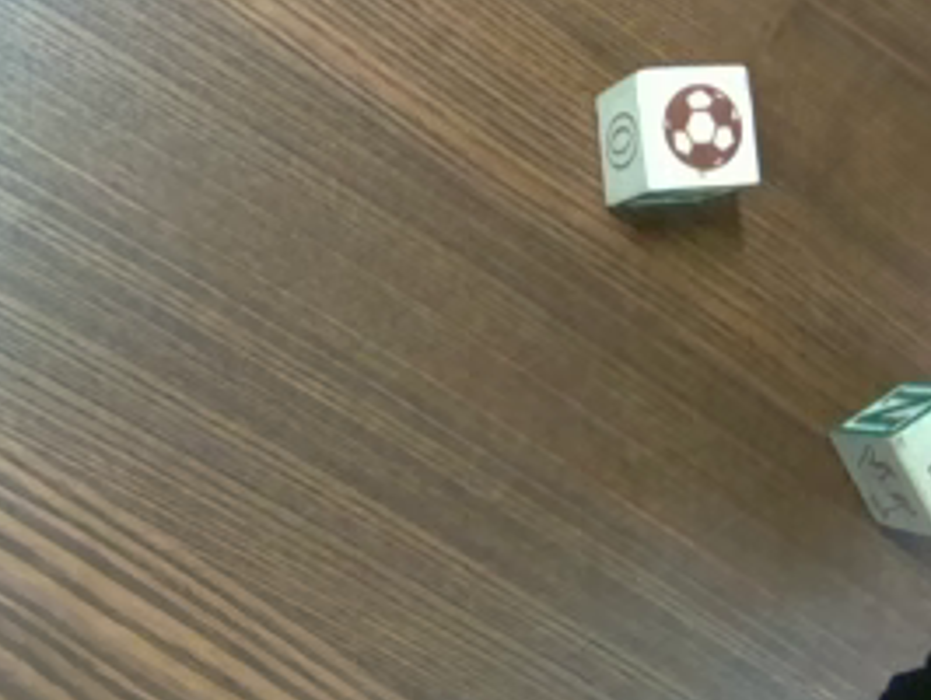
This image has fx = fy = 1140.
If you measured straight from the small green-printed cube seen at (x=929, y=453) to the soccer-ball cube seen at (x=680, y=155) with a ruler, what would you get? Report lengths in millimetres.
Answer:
99 mm
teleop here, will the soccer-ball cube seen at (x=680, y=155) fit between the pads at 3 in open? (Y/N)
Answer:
Y
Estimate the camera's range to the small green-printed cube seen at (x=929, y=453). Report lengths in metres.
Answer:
0.285 m
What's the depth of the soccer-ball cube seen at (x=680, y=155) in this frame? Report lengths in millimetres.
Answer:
277 mm
